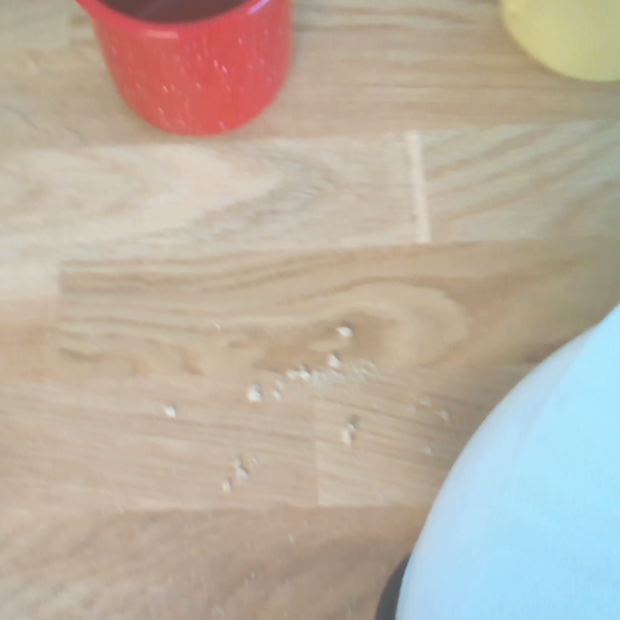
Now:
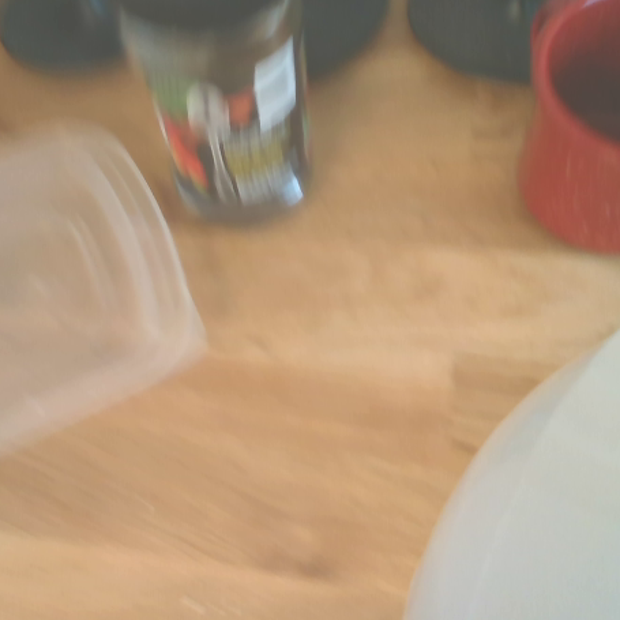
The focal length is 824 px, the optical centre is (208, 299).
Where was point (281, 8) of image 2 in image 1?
out of view
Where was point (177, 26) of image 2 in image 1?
out of view
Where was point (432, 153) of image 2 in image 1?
[31, 45]
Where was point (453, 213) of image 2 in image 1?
[54, 109]
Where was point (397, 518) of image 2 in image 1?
[10, 436]
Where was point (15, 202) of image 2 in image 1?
out of view
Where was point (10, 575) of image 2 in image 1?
out of view
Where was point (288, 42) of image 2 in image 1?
out of view
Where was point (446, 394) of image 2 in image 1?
[54, 303]
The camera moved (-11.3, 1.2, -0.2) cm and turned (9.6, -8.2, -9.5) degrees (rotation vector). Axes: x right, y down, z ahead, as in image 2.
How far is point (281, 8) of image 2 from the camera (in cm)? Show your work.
Match in image 1: out of view, so can't triangulate
Estimated depth ≈ 26.7 cm
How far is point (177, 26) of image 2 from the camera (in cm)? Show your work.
Match in image 1: out of view, so can't triangulate
Estimated depth ≈ 25.7 cm
